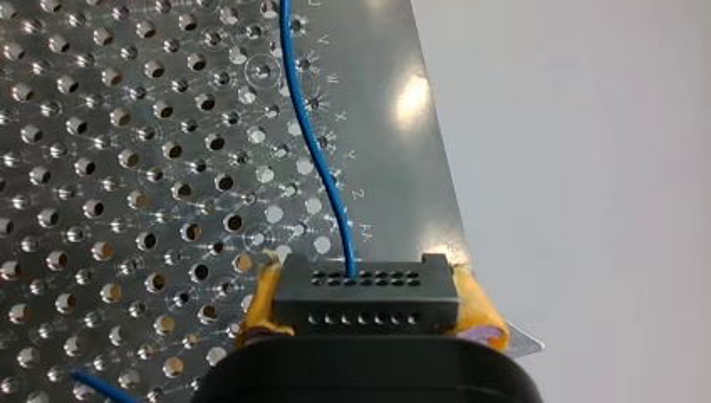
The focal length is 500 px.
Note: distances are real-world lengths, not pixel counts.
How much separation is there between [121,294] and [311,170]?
0.10 metres

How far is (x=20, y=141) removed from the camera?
9.21 inches

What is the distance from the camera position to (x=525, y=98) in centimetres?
27.8

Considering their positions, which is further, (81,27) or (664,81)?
(664,81)

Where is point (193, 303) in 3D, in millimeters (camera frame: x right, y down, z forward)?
(-77, 41, 238)

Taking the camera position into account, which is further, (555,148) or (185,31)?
(555,148)

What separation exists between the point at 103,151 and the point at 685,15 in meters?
0.33

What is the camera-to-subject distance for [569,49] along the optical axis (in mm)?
283

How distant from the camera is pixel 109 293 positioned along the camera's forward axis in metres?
0.23

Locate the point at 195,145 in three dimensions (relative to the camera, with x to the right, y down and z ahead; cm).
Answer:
(-7.8, -3.4, 24.3)

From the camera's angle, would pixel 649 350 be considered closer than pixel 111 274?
No

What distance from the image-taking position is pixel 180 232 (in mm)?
240

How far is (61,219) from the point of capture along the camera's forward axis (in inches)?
9.21

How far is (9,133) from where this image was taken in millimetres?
234

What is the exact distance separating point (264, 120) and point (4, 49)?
12.4 centimetres

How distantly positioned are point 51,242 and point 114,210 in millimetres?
31

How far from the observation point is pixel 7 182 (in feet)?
0.76

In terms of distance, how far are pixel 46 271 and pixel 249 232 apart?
0.09 metres

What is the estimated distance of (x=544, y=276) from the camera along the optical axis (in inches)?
10.85

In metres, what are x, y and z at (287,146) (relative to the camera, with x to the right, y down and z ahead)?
(-0.035, -0.034, 0.249)

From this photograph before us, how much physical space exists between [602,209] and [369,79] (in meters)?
0.15
